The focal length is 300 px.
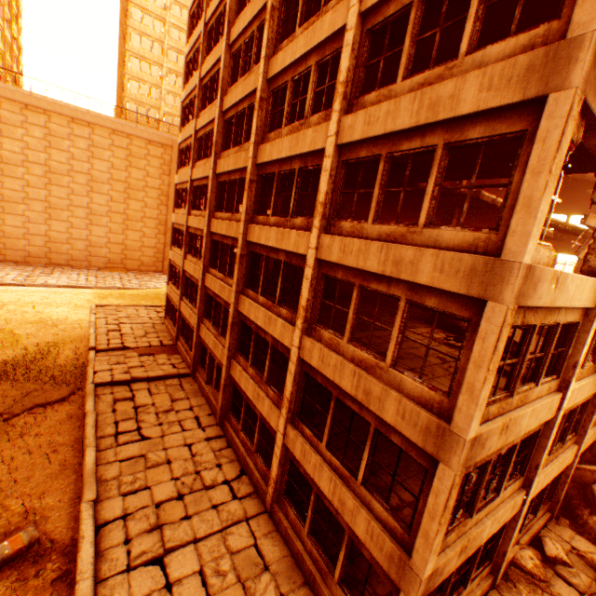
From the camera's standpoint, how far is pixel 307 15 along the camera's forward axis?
38.3 feet

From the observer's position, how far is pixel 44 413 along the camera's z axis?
525 inches

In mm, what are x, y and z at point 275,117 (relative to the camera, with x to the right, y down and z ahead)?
(-906, -7157, 11836)

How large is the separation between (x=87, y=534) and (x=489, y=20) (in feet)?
55.9

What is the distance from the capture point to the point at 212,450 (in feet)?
41.2

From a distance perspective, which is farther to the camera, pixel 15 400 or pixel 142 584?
pixel 15 400

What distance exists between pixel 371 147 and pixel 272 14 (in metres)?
8.16

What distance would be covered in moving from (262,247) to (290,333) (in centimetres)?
387

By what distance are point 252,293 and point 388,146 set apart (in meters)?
7.42

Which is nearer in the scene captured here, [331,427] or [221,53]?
[331,427]

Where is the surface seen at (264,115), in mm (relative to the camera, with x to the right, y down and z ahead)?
(-1320, -7105, 11570)

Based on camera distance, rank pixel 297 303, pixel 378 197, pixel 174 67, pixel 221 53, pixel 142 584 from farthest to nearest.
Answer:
pixel 174 67 → pixel 221 53 → pixel 297 303 → pixel 142 584 → pixel 378 197

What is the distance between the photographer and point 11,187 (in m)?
33.1

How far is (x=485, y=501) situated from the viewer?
282 inches

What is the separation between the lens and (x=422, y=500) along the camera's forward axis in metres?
5.77

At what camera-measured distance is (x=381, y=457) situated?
8.77m

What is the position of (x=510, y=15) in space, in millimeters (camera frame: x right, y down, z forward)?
(4940, -6561, 6918)

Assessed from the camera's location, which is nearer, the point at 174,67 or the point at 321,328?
the point at 321,328

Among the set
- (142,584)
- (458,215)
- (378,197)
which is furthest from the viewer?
(458,215)

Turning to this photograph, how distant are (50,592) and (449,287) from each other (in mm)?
11543

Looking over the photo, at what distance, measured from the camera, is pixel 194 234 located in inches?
776

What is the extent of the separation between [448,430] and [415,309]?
488 inches

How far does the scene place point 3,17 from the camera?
4184 centimetres
